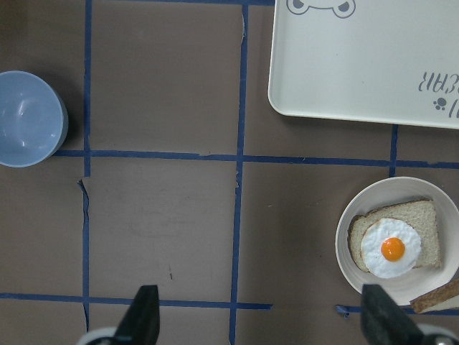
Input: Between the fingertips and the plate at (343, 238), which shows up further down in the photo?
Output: the fingertips
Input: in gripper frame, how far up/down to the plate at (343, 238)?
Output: down: 81 mm
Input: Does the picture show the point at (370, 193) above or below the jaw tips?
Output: above
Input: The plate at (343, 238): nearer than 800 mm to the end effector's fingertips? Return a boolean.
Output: true
